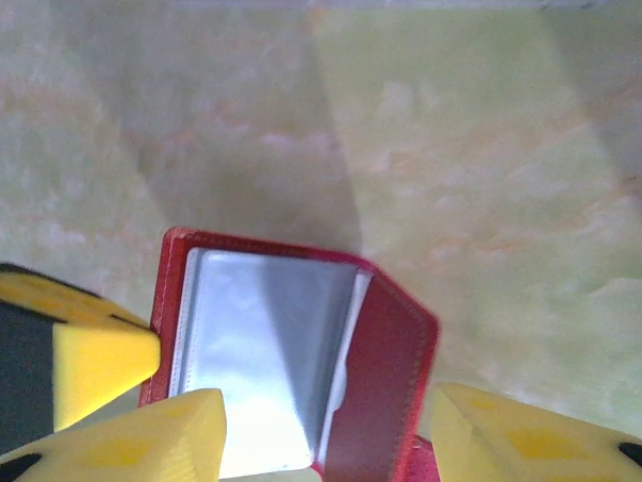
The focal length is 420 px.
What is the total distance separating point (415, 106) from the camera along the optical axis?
0.169 metres

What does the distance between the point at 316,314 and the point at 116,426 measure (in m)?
0.105

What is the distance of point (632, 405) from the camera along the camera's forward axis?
14.3 cm

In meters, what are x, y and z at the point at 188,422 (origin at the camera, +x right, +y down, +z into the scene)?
(-0.023, 0.032, 0.073)

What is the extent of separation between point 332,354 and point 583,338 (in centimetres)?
9.4

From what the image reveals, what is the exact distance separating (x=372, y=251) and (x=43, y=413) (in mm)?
130

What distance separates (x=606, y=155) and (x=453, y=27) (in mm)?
75

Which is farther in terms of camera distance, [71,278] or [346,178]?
[71,278]

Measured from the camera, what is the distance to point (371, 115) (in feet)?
0.581

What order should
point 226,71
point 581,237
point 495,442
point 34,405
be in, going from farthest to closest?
point 226,71 → point 581,237 → point 34,405 → point 495,442

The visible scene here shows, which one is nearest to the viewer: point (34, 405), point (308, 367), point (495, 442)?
point (495, 442)

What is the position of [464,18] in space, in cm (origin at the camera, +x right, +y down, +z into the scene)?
(5.6, -8.6, 16.0)

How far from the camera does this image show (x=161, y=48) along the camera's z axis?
223 mm

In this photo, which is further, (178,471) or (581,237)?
(581,237)

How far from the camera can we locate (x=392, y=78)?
17.2 centimetres

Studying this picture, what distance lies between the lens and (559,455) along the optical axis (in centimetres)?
6.4

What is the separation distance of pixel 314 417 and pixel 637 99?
172mm

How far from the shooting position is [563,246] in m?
0.150

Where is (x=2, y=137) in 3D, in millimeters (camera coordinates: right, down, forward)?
(-222, -72, 286)

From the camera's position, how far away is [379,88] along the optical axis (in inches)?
6.89

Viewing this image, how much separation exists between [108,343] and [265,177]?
0.100 meters

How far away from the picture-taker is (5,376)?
0.123 meters

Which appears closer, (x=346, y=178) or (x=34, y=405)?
(x=34, y=405)
